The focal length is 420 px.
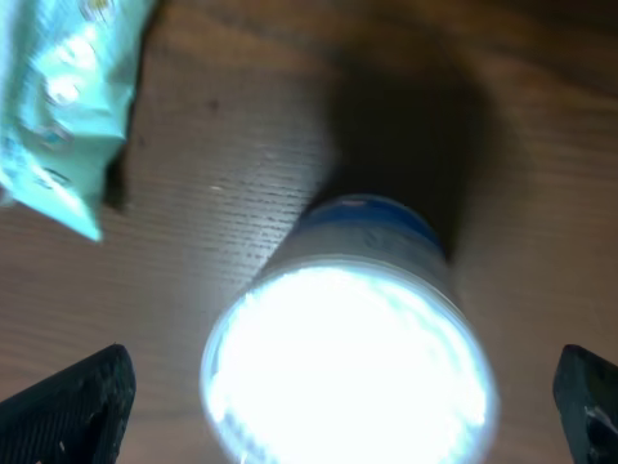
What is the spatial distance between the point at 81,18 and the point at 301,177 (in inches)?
3.76

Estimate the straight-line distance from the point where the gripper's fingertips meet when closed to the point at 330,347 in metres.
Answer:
0.008

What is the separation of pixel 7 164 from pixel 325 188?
0.400ft

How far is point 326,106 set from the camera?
0.168 metres

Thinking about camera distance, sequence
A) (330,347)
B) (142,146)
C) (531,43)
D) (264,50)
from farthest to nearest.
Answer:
(142,146) > (264,50) > (531,43) > (330,347)

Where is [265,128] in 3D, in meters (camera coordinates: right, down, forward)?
(-0.018, -0.043, 0.176)

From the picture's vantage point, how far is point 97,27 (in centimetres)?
14.9

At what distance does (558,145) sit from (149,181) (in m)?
0.173

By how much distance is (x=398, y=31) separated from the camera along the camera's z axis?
0.153 meters

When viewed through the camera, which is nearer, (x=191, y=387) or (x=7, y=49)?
(x=7, y=49)

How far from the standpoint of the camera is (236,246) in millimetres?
197

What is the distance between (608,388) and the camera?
0.226 feet

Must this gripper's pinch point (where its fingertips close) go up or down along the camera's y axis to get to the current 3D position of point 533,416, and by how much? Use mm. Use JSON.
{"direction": "down", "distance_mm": 56}

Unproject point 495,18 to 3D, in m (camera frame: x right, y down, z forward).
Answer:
(0.067, -0.077, 0.145)

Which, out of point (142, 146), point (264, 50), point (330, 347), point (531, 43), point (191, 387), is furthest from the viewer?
point (191, 387)

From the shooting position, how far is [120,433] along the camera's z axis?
0.319ft

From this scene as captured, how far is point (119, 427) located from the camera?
96 mm

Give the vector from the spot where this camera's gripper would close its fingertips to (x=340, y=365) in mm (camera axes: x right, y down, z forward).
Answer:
(1, -4, 2)

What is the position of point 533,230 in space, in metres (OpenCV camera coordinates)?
(0.094, -0.001, 0.167)

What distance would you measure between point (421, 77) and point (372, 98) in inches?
0.79

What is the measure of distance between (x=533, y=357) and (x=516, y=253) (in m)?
0.053

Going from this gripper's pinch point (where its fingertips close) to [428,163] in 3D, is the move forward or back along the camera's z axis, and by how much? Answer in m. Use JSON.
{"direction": "forward", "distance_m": 0.072}

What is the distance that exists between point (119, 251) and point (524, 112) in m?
0.192

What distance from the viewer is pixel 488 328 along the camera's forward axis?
0.608 feet

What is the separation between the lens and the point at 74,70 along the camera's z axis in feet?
0.514

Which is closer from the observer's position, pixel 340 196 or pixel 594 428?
pixel 594 428

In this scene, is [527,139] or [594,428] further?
[527,139]
